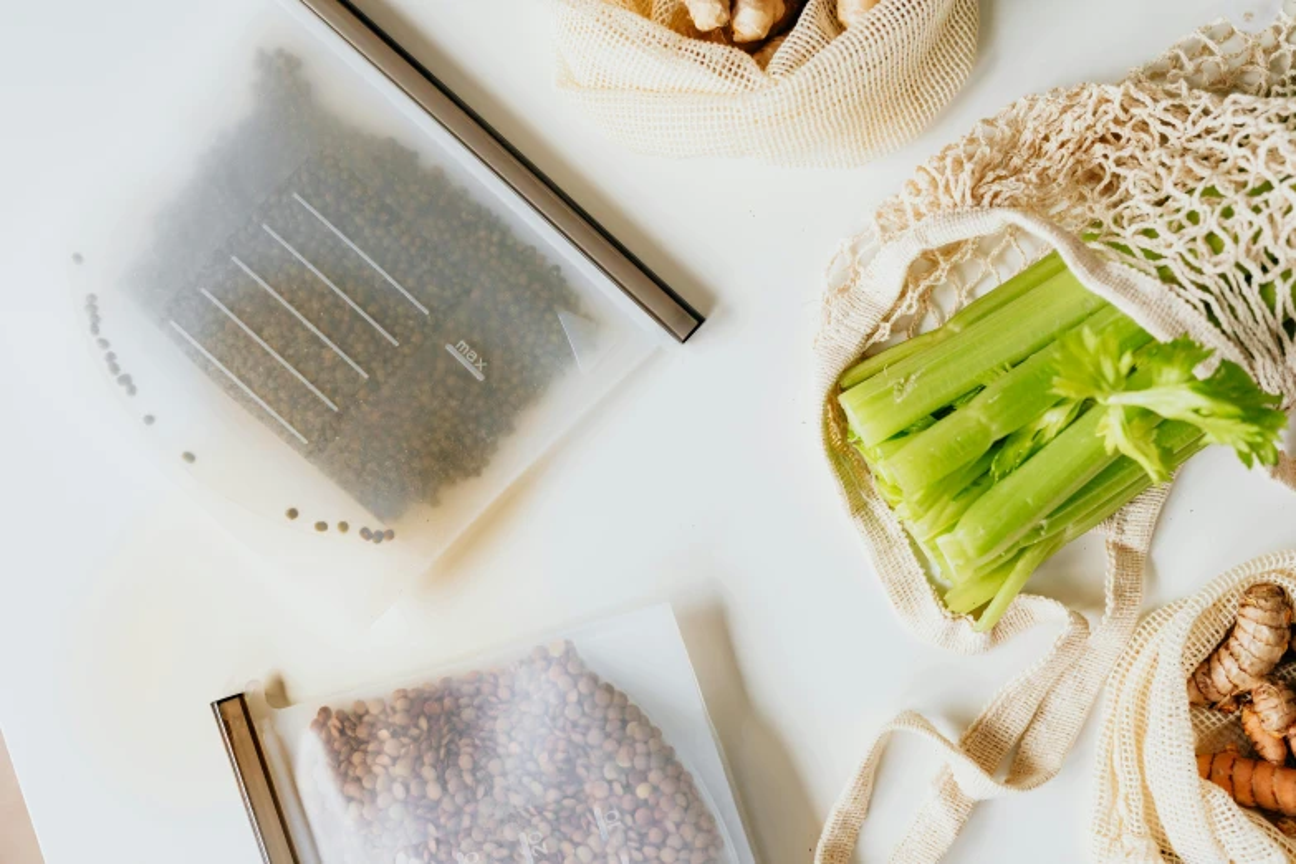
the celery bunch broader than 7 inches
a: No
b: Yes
a: No
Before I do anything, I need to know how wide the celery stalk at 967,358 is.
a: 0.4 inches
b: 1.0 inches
b: 1.0 inches
